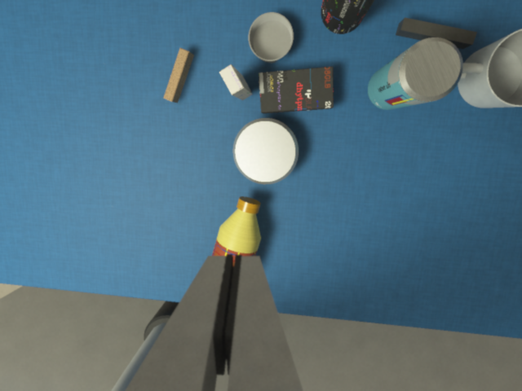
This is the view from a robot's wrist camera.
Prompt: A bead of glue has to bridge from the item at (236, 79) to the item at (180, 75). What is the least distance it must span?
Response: 6.0cm

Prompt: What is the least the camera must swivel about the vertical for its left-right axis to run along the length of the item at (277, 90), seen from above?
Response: 4 deg

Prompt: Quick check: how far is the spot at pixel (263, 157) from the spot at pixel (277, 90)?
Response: 8.5cm

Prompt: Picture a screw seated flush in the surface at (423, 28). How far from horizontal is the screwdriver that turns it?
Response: 90 deg

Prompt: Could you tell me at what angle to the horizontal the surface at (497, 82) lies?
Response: 0 deg

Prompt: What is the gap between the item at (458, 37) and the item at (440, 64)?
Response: 3.5cm

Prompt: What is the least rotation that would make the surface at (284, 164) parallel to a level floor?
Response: 0 deg

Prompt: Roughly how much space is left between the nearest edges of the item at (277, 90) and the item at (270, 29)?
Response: 1.3cm

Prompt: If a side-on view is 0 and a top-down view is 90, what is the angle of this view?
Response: 76 deg

